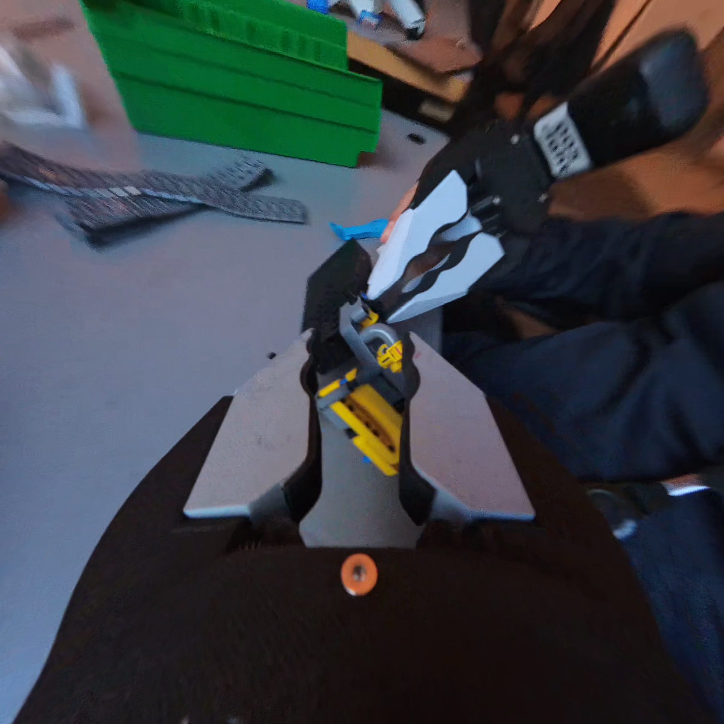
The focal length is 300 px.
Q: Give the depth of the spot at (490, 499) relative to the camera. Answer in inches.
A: The camera sees the spot at (490, 499) at a depth of 2.6 in.
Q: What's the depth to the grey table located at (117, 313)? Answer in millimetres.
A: From where the picture was taken, the grey table located at (117, 313) is about 224 mm away.
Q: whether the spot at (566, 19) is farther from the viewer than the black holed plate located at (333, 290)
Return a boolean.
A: true
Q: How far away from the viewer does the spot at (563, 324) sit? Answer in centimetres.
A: The spot at (563, 324) has a depth from the camera of 41.6 cm.
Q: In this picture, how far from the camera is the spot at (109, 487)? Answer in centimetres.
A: The spot at (109, 487) sits 16.9 cm from the camera.
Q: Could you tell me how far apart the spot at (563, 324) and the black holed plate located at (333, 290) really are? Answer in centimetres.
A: The distance separating the spot at (563, 324) and the black holed plate located at (333, 290) is roughly 36.2 cm.
